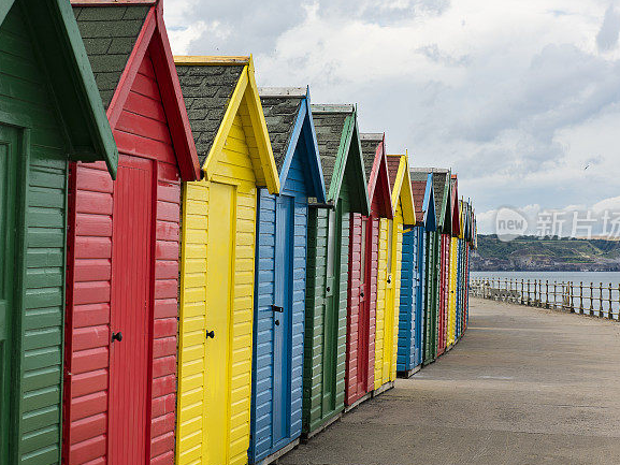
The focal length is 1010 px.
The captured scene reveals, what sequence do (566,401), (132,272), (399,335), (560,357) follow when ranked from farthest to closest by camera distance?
(560,357), (399,335), (566,401), (132,272)

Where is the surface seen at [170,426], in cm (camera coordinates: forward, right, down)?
(685, -94, 131)

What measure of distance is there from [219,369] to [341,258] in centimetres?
430

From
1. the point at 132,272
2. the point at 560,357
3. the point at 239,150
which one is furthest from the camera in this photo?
the point at 560,357

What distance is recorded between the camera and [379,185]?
552 inches

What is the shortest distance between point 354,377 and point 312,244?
312cm

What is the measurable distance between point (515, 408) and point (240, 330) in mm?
6158

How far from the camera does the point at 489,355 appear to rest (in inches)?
857

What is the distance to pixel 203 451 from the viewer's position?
7575 mm

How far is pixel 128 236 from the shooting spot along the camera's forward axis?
19.8 ft

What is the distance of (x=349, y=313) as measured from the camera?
12738 mm

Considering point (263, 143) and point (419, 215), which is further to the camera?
point (419, 215)

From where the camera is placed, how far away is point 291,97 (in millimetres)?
9528

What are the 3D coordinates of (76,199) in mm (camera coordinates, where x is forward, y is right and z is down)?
(5250, -1208, -173)

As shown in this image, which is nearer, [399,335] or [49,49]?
[49,49]

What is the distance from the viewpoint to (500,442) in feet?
35.2

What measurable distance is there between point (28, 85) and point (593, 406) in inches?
430

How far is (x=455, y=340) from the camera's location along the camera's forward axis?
84.9 feet

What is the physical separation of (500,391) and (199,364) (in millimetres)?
8752

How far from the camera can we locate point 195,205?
7221 millimetres

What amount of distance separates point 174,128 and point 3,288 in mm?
2295

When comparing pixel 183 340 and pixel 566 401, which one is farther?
pixel 566 401

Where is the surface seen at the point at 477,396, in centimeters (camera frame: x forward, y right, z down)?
(1459, 240, 236)
